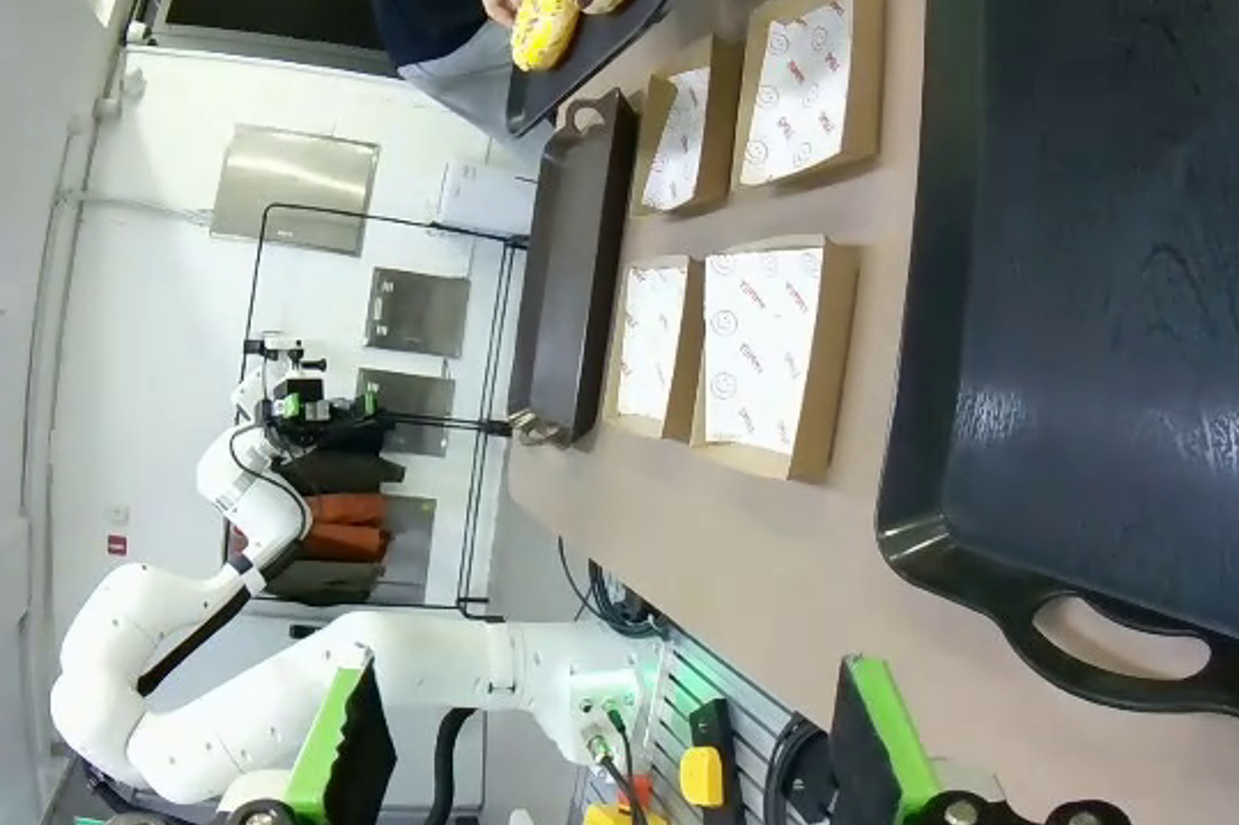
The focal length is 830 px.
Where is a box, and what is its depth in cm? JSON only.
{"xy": [810, 440], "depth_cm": 48.4}
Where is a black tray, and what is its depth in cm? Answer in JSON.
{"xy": [1106, 435], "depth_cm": 29.2}
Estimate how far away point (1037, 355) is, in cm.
33.0
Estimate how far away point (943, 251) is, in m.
0.378
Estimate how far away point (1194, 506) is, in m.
0.250
